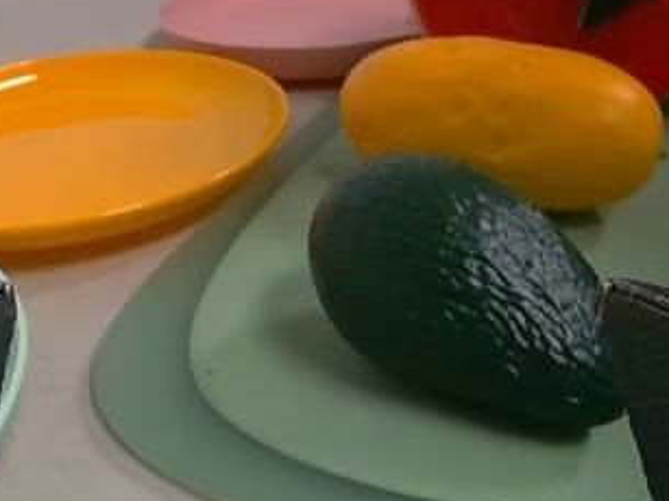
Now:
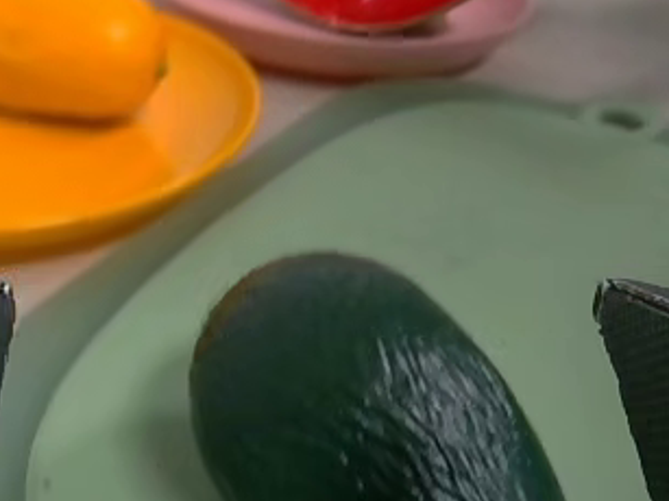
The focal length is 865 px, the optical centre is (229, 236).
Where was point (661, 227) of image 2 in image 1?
hidden
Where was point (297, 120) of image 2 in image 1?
[318, 112]
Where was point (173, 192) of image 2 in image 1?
[242, 169]
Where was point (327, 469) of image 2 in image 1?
[437, 277]
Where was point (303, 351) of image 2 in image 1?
[400, 206]
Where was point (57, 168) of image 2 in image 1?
[136, 176]
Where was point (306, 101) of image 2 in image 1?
[320, 98]
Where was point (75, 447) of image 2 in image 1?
[225, 347]
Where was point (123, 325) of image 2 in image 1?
[231, 267]
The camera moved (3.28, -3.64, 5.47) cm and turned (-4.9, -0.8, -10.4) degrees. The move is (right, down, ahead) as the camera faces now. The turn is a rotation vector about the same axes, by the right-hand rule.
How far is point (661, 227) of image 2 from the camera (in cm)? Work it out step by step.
Same point in image 1: hidden, so can't triangulate
Estimated depth: about 28.3 cm
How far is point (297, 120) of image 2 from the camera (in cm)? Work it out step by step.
Same point in image 1: (318, 112)
Lens distortion: small
Corrected for the turn = (318, 112) rotated by (4.9, 0.8, 10.4) degrees = (360, 55)
Disparity in y = 55 - 120 = -65 px
Pixels from centre = 55 - 236 = -181 px
Depth = (focal length * move down - pixels from centre * move ahead) / disparity = (865 * (-3.64) - (-181) * 5.47) / (-65) = (-3148.6 - (-990.07)) / (-65) = -2158.53 / (-65) = 33.2 cm
